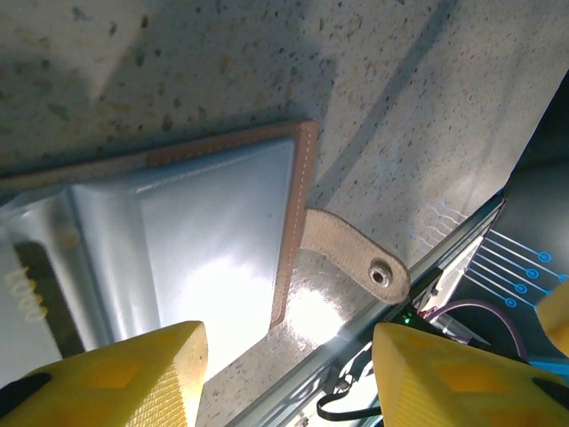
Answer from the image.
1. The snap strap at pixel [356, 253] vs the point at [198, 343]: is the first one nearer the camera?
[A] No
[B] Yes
A
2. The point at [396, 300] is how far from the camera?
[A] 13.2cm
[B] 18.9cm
A
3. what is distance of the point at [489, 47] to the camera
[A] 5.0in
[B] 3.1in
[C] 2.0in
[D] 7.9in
D
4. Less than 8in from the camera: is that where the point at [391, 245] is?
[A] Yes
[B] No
B
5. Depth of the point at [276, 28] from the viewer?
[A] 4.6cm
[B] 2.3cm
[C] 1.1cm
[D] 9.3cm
D
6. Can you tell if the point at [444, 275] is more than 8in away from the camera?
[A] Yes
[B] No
A
